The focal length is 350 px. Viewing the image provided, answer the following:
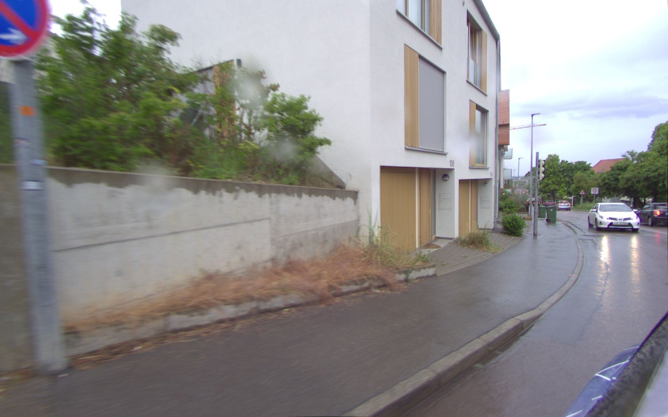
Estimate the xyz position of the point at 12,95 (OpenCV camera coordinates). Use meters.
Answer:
(-3.54, -1.17, 3.85)

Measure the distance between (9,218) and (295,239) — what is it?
11.3ft

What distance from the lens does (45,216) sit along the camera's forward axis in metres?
2.85

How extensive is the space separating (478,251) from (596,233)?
412 inches

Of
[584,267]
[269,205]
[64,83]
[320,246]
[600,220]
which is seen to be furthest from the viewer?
[600,220]

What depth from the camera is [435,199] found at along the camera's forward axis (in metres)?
11.6

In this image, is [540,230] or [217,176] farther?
[540,230]

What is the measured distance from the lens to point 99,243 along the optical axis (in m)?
3.19

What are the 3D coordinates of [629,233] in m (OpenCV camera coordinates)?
(15.06, 1.39, 17.35)

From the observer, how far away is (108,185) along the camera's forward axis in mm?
3244

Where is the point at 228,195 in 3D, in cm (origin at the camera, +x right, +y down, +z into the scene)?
(-129, -11, 441)

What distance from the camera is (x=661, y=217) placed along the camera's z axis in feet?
66.9

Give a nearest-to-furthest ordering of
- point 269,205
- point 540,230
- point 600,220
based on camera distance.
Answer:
point 269,205
point 540,230
point 600,220

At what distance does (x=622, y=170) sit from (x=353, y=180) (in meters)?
45.5

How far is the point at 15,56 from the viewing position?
92.9 inches

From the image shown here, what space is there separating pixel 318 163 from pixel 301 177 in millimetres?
1389

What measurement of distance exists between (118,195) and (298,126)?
3.34 m

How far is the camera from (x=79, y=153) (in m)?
3.78

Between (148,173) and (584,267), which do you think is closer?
(148,173)

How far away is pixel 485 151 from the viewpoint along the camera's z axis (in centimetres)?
1471

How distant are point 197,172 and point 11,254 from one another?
229 cm

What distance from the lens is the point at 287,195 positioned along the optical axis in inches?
209

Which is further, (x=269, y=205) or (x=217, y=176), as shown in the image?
(x=269, y=205)
